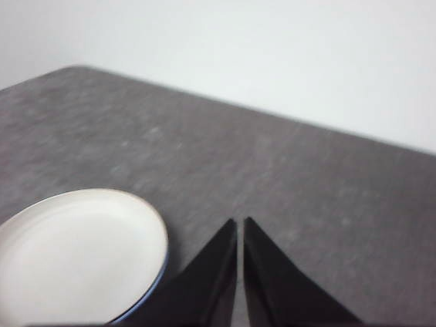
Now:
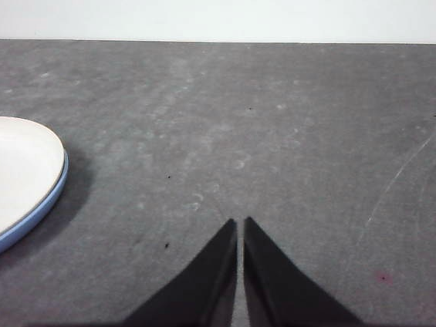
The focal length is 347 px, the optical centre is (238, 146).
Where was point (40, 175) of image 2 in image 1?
[146, 254]
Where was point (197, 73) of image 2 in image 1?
[277, 159]
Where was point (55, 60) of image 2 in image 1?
[162, 114]
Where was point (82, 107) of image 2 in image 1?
[179, 178]
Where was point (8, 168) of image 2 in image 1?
[123, 239]
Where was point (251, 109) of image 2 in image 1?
[318, 217]
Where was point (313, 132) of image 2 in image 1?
[370, 263]
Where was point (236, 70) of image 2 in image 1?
[312, 163]
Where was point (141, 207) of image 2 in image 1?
hidden
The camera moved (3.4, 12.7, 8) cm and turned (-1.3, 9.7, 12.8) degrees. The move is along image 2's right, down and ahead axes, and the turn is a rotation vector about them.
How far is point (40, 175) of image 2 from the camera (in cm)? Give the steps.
Match in image 1: (146, 254)
Lens distortion: small
Corrected for the turn = (146, 254) rotated by (1.3, -9.7, -12.8) degrees = (108, 276)
Shift in y = 276 - 175 = 101 px
Pixels from centre = 276 - 146 = 130 px
Depth = (focal length * move down - pixels from centre * move ahead) / shift = (347 * 12.7 - 130 * 8) / 101 = (4406.9 - 1040) / 101 = 3366.9 / 101 = 33.3 cm
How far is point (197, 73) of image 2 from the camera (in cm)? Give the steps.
Match in image 1: (277, 159)
Lens distortion: small
Corrected for the turn = (277, 159) rotated by (1.3, -9.7, -12.8) degrees = (220, 149)
Shift in y = 149 - 73 = 76 px
Pixels from centre = 149 - 146 = 3 px
Depth = (focal length * move down - pixels from centre * move ahead) / shift = (347 * 12.7 - 3 * 8) / 76 = (4406.9 - 24) / 76 = 4382.9 / 76 = 57.7 cm
